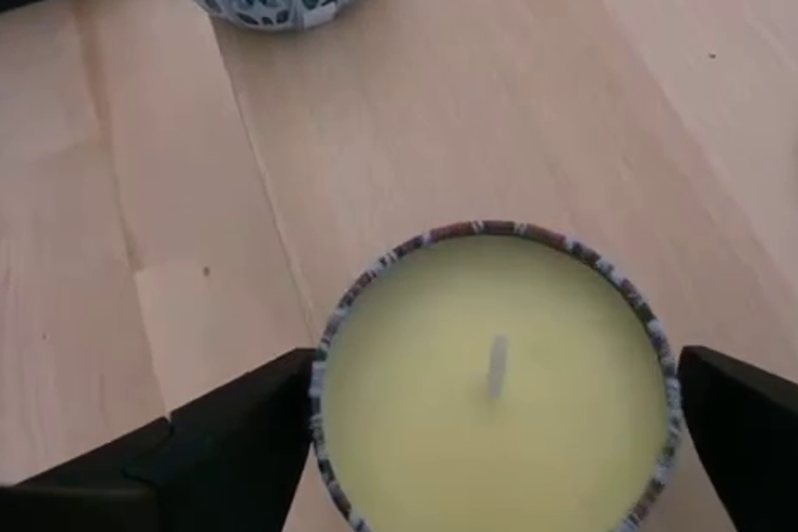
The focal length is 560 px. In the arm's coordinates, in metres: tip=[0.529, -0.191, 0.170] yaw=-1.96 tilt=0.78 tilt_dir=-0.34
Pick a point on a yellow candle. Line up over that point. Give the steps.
Yellow candle: pixel (491, 399)
Going straight down, the gripper lands at: (496, 370)
Gap right in the image ≈ -0.002 m
Gap up in the image ≈ -0.009 m
Image right, in the arm's axes = (cos(yaw), sin(yaw)) = (cos(-1.96), sin(-1.96)) = (-0.379, -0.925)
Image up, in the arm's axes = (-sin(yaw), cos(yaw)) = (0.925, -0.379)
Move = gap right × image right + gap up × image up = -0.002 × (-0.379, -0.925) + (-0.009) × (0.925, -0.379) = (-0.008, 0.005) m
Target = tip + move = (0.529, -0.191) + (-0.008, 0.005) = (0.521, -0.186) m
Length of the move = √((-0.008)² + 0.005²) = 0.009 m
Lined up before the move (within 0.02 m)? 0.009 < 0.02, so yes
